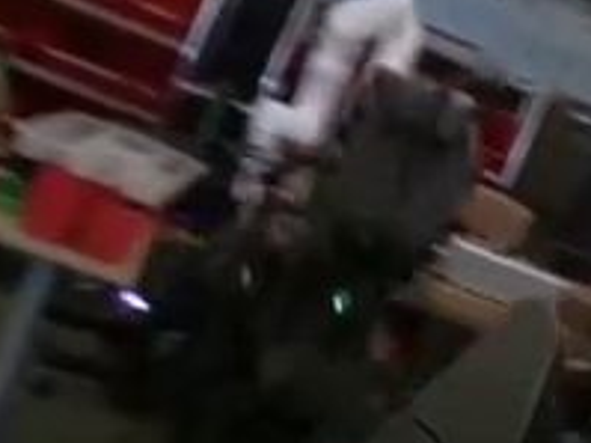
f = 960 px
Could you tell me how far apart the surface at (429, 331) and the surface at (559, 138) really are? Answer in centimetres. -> Close to 204.5 cm.
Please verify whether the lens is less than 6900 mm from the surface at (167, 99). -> yes
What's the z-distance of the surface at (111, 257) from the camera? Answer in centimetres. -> About 233.1 cm.
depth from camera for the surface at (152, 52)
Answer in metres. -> Approximately 4.482 m.
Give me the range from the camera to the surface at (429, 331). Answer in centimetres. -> Close to 304.8 cm.
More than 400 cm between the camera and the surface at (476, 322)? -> no
